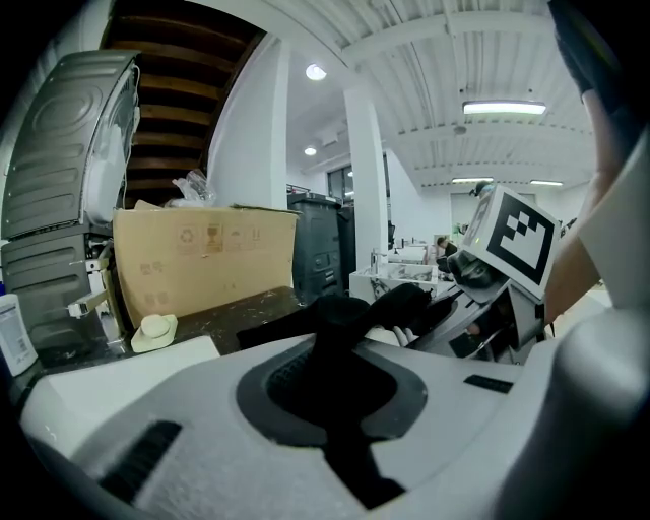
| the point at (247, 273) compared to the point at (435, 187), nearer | The point at (247, 273). |
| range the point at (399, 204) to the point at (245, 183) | 18 feet. |
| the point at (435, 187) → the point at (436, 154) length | 6 feet. |
